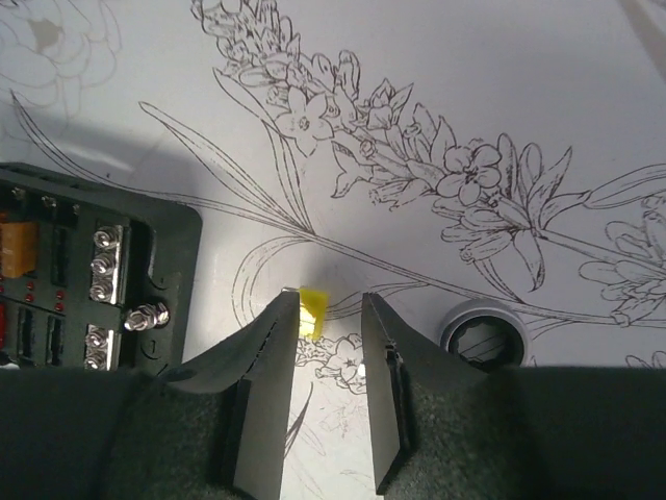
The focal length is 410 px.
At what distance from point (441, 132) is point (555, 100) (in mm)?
38

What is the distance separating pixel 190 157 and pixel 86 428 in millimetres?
140

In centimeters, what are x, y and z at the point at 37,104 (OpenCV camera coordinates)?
(-11.9, -5.9, 16.1)

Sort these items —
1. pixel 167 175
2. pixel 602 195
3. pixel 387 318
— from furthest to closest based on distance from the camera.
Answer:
pixel 167 175, pixel 602 195, pixel 387 318

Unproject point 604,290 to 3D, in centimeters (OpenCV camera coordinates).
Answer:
(9.6, 1.3, 14.5)

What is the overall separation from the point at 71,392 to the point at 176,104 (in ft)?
0.468

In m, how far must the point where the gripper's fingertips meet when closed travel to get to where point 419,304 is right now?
0.038

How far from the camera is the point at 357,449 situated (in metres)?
0.174

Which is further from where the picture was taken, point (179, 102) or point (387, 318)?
point (179, 102)

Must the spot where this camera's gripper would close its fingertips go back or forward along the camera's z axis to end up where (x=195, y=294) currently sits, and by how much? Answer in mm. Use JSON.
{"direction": "forward", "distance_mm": 20}

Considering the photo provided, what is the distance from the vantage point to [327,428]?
0.570 ft

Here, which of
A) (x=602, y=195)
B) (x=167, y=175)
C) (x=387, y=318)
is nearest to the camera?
(x=387, y=318)

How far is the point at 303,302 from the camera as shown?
159mm

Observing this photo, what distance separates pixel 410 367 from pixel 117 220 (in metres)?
0.113

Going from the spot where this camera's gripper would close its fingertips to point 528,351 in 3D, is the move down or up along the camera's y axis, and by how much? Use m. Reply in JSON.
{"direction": "down", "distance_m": 0.019}

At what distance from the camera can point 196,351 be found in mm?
175

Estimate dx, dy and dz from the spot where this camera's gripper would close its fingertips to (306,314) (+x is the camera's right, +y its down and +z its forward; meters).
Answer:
(-0.006, 0.006, 0.011)

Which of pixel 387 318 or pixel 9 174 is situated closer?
pixel 387 318

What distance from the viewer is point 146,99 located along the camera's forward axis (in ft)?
0.506

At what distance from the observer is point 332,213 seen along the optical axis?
153mm

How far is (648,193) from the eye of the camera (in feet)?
0.446

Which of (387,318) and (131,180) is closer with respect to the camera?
(387,318)

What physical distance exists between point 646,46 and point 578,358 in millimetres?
107

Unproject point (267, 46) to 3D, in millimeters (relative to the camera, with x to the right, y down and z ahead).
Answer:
(-24, -73, 144)

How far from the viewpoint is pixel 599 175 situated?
0.449 feet

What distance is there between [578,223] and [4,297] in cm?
21.2

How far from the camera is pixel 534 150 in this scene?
0.454 feet
